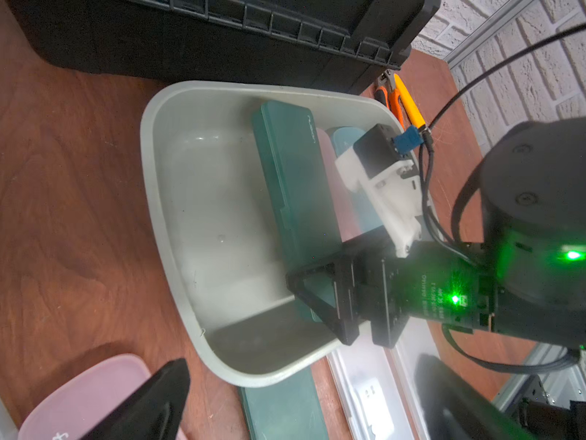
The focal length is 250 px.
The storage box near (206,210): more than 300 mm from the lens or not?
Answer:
no
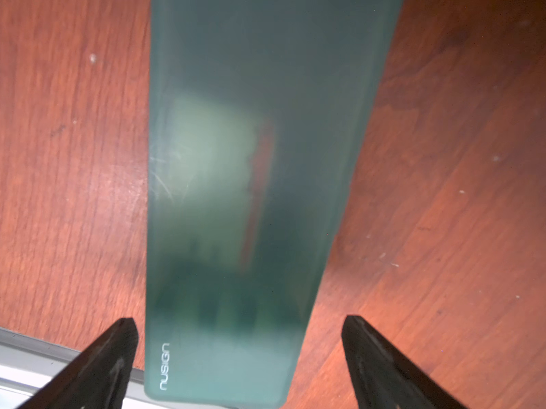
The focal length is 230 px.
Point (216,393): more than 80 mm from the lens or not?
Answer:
yes
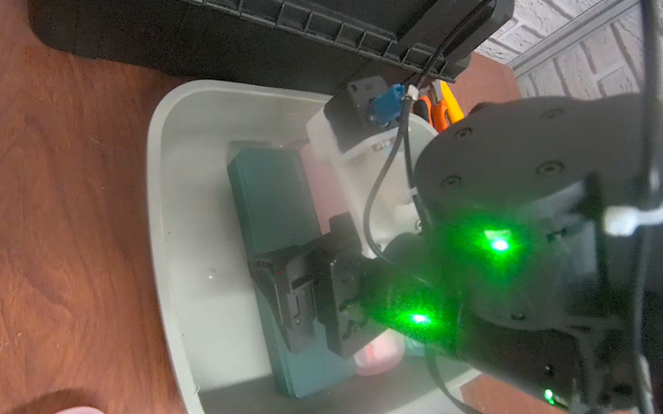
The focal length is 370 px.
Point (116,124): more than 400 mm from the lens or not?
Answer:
no
